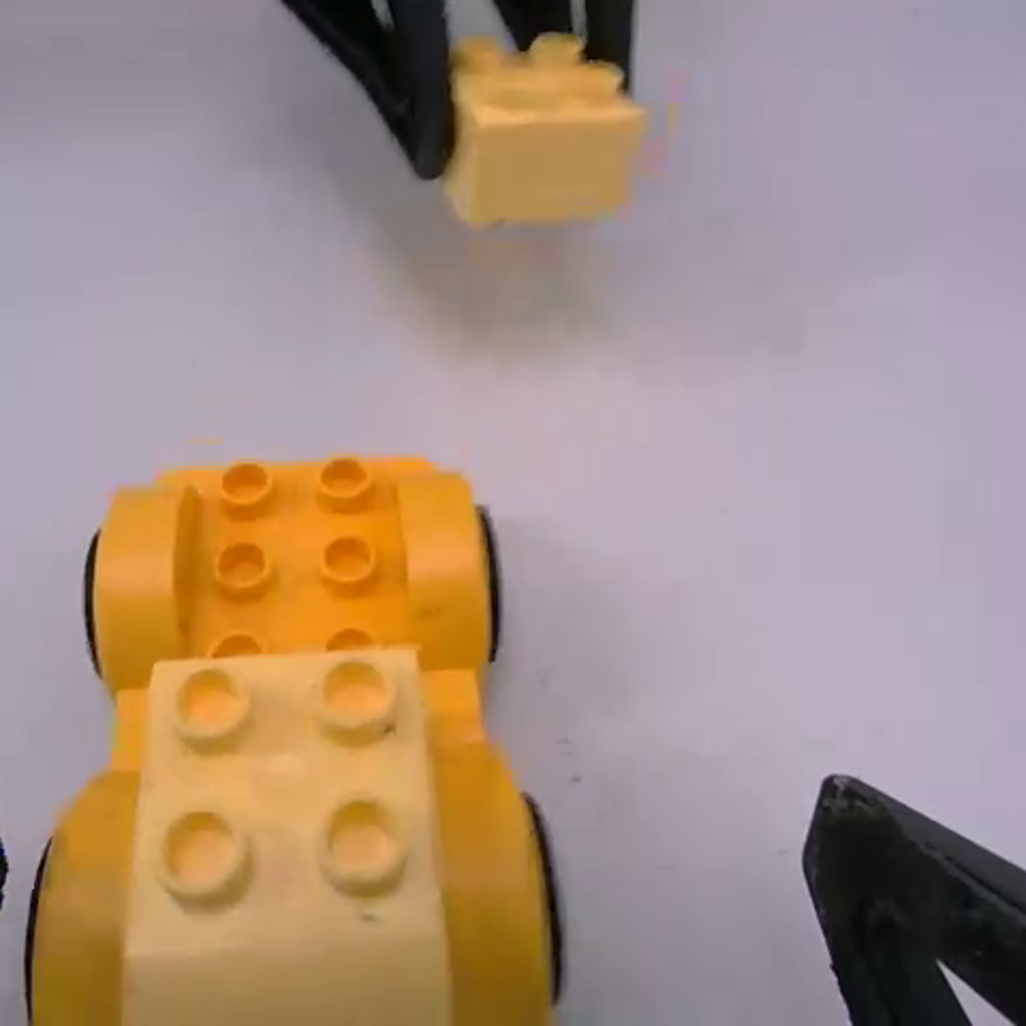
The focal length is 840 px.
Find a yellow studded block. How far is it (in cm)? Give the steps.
Pixel: (548, 127)
Edges: (458, 129), (642, 129)
Size in the image = 642 − 458 = 184 px
Actual size ≈ 3.4 cm
Distance from the camera = focal length × actual size / size in the image = 840 × 3.4 / 184 = 15.5 cm
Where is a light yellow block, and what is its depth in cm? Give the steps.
Pixel: (281, 888)
Edges: (135, 837), (434, 837)
Size in the image = 434 − 135 = 299 px
Actual size ≈ 3.2 cm
Distance from the camera = focal length × actual size / size in the image = 840 × 3.2 / 299 = 9.0 cm
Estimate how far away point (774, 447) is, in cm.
18.4
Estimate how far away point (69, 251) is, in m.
0.22
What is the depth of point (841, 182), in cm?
25.0
